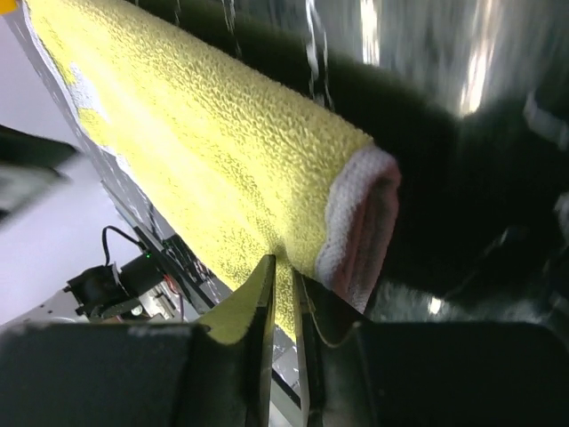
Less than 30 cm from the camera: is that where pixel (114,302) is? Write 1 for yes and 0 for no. 0
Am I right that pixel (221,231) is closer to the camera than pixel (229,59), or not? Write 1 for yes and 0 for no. 0
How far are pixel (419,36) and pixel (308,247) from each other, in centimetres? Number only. 6.0
